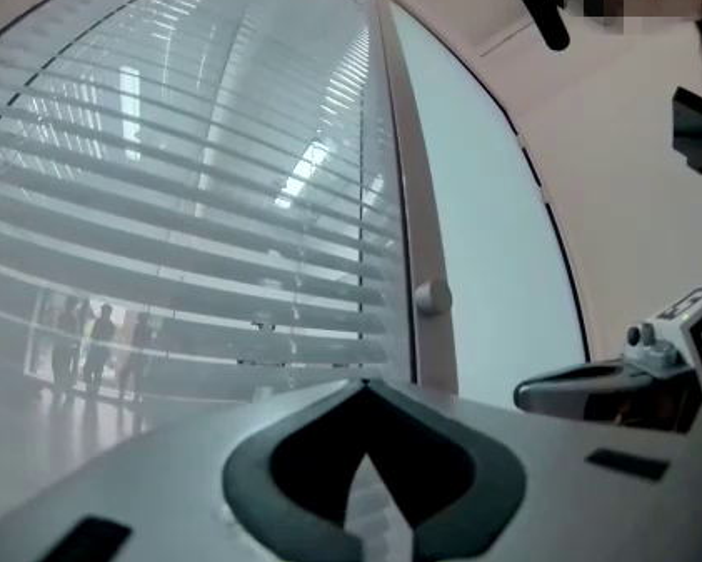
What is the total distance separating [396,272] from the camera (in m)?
0.21

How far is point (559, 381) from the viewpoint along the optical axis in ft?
0.48

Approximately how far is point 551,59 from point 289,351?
244.2cm

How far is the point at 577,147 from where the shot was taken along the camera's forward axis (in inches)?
37.67

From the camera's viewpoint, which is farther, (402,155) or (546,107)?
(546,107)

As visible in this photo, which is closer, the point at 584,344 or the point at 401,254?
the point at 401,254

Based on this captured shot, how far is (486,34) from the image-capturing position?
5.003ft

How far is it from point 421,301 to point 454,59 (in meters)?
1.32

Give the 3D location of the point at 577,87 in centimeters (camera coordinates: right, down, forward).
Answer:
(142.7, -119.6, 94.8)

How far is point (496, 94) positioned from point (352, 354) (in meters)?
1.58

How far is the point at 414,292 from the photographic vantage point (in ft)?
0.68

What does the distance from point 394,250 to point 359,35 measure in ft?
1.40

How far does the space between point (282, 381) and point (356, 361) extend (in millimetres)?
51

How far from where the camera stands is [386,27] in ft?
1.30

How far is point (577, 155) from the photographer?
95.6 cm

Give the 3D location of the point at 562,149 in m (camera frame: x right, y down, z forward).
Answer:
(1.203, -0.730, 1.031)

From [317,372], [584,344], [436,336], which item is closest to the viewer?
[317,372]

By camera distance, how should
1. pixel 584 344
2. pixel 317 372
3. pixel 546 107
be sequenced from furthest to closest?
1. pixel 546 107
2. pixel 584 344
3. pixel 317 372

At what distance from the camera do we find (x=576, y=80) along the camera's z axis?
0.95m

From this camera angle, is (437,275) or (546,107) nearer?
(437,275)

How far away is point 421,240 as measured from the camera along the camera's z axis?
22.9cm

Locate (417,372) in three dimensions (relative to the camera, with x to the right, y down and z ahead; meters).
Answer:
(0.051, 0.072, 0.186)

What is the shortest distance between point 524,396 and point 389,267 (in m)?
0.15
